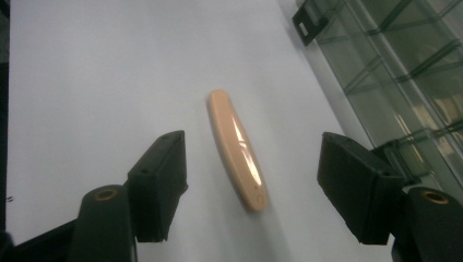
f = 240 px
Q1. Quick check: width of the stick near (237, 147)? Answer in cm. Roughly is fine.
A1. 2 cm, roughly.

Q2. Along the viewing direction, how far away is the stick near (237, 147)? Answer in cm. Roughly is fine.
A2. The stick near (237, 147) sits about 14 cm away.

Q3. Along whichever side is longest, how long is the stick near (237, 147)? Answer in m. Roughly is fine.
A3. I make the stick near (237, 147) about 0.08 m.

